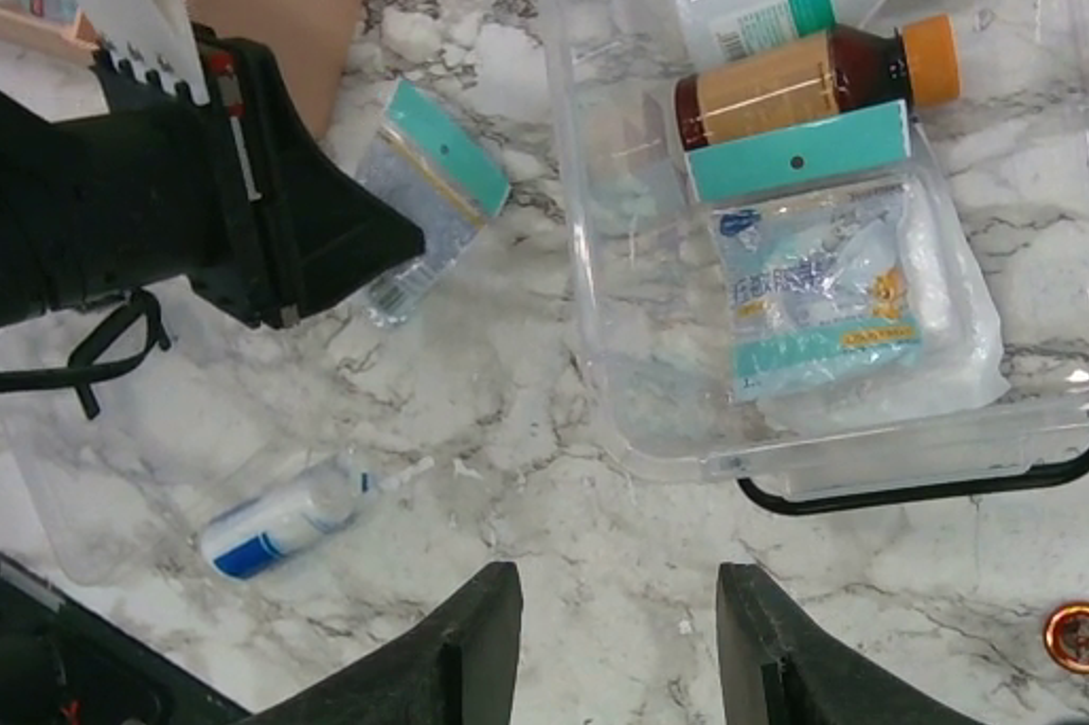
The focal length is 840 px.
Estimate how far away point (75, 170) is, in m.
0.254
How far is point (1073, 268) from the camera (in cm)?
30.0
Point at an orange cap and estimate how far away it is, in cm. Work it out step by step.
Location: (933, 51)
Edge pixels: (926, 20), (940, 101)
Apparent span = √((940 - 926)² + (101 - 20)²) = 82 px
Physical span ≈ 2.7 cm
Depth = focal length · physical span / apparent span = 840 · 2.7 / 82 = 27.7 cm
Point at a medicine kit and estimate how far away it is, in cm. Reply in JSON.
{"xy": [914, 227], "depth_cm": 30.1}
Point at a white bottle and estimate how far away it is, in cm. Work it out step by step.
Location: (316, 503)
Edge pixels: (273, 489), (304, 547)
Apparent span = √((304 - 273)² + (547 - 489)²) = 66 px
Physical span ≈ 3.2 cm
Depth = focal length · physical span / apparent span = 840 · 3.2 / 66 = 40.7 cm
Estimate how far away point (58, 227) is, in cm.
25.2
